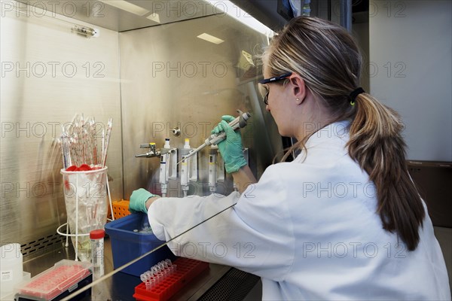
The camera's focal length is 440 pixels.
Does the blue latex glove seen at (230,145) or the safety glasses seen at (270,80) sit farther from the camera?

blue latex glove

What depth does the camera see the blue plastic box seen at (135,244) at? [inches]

40.8

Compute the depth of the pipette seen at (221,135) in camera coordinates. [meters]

1.325

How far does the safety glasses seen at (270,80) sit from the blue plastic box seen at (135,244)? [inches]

20.4

